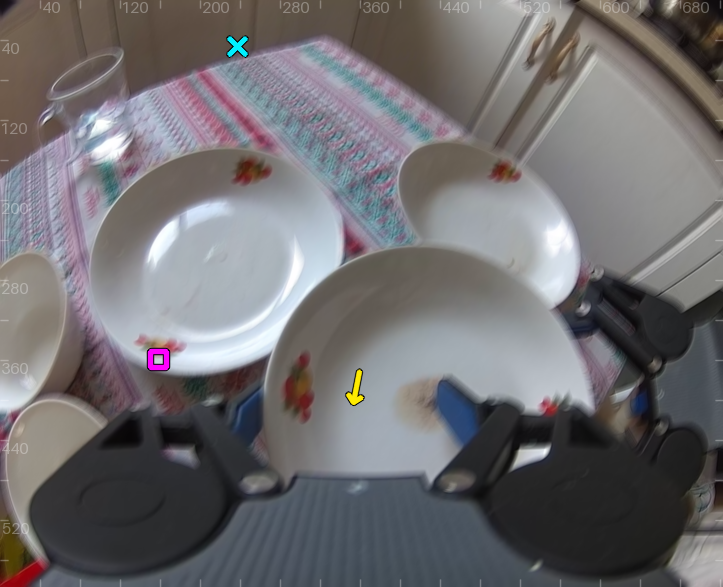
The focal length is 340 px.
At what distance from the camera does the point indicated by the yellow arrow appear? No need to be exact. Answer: 155 millimeters
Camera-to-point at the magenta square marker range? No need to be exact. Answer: 166 millimeters
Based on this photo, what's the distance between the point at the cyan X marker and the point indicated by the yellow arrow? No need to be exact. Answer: 1005 millimeters
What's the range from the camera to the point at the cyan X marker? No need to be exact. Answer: 700 millimeters
